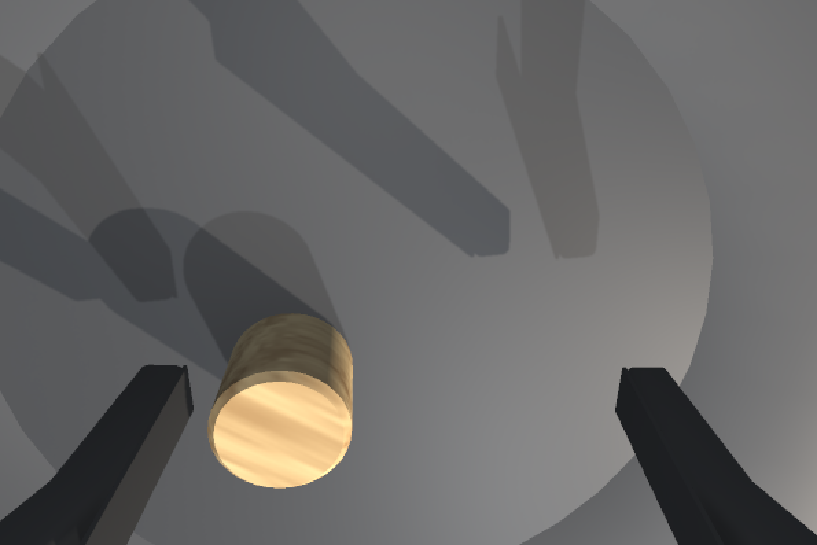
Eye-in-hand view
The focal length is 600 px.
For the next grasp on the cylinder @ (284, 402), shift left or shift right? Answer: Left, no doubt.
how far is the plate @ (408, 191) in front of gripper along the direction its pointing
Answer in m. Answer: 0.019 m in the pointing direction.
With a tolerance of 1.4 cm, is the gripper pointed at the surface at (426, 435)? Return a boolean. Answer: False
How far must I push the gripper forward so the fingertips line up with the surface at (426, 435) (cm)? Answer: I'd say 1.7 cm.
